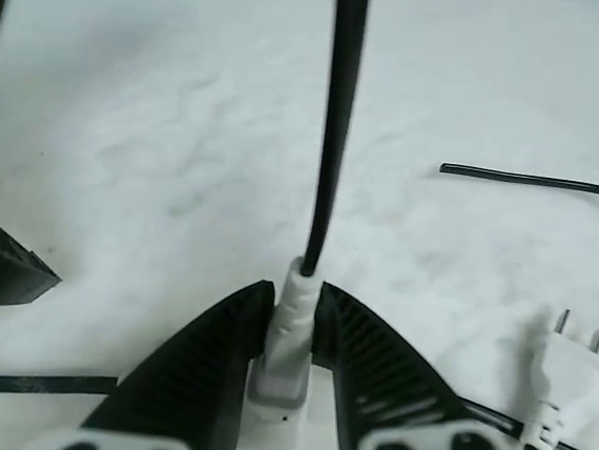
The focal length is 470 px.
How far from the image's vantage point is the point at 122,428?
0.261ft

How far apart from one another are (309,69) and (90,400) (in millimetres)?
183

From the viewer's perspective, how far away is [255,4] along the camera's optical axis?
0.280 metres

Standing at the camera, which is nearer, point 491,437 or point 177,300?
point 491,437

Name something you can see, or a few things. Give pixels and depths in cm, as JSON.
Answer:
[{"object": "white plug", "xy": [283, 351], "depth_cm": 12.5}]

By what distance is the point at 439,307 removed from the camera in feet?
0.577

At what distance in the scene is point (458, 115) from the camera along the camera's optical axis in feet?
0.782

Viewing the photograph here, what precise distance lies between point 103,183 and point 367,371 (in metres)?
0.147

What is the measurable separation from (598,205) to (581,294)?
51mm

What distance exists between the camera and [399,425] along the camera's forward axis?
81 mm

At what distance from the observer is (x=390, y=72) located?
10.01 inches

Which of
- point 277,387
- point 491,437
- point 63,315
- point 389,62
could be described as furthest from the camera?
point 389,62

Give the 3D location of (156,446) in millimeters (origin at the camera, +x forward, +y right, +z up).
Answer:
(75, -23, -35)

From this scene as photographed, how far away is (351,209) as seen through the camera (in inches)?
7.86

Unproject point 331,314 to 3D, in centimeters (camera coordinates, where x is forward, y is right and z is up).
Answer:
(12.3, 0.8, -2.3)

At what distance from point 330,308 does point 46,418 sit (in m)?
0.095

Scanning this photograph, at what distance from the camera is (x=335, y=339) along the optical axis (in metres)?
0.113

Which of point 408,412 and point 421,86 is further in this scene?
point 421,86
